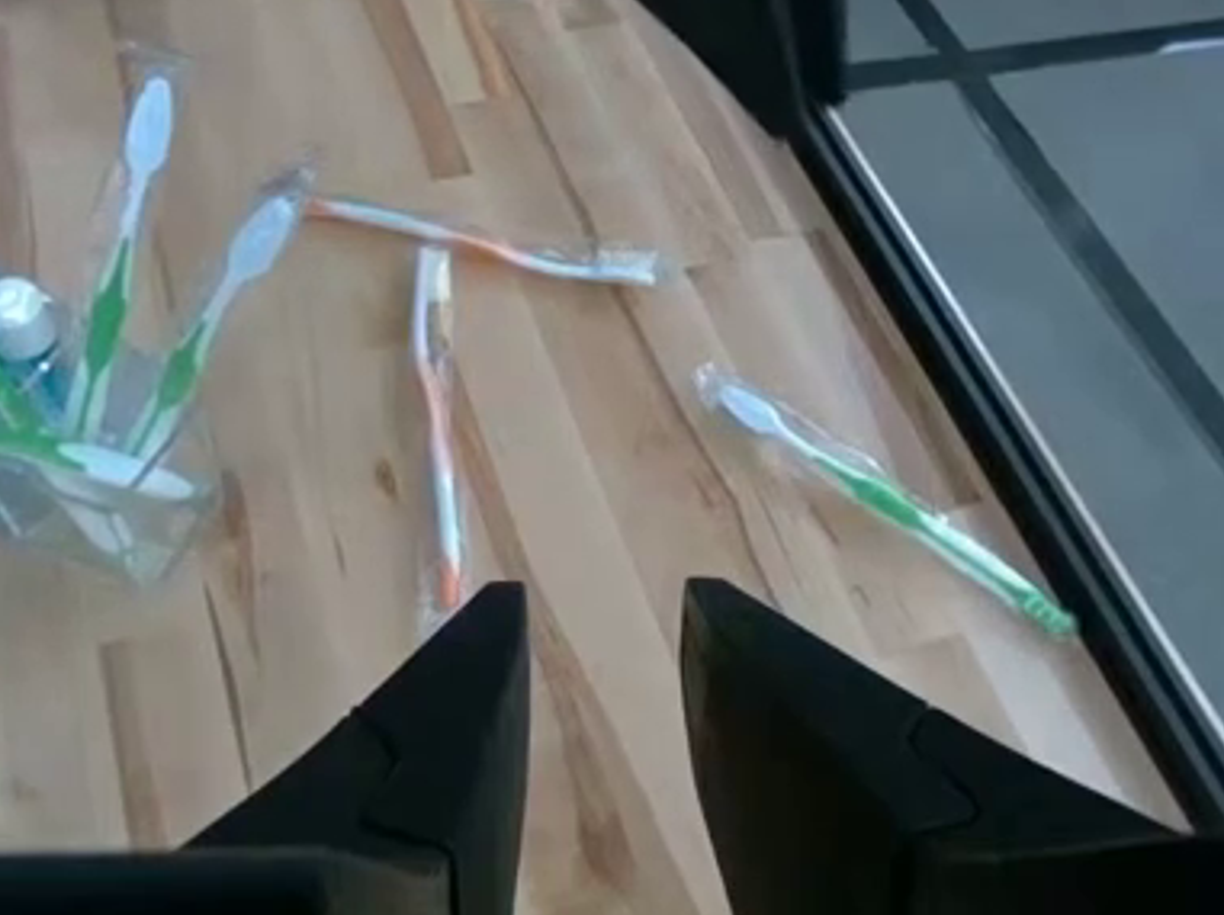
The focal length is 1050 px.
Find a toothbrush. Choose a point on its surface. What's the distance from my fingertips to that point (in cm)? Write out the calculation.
Where the fingertips would meet: at (624, 638), depth ≈ 10.9 cm
Toothbrush: at (856, 476), depth ≈ 47.6 cm
Ahead = object depth - fingertip depth = 47.6 - 10.9 = 36.7 cm
Right of the fingertips ≈ 14.1 cm
Down from the fingertips ≈ -1.1 cm
Total distance = sqrt(ahead^2 + right^2 + down^2) = sqrt(36.7^2 + 14.1^2 + (-1.1)^2) = 39.3 cm
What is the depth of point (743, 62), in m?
0.338
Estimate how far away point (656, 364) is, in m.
0.509
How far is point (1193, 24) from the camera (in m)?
2.150
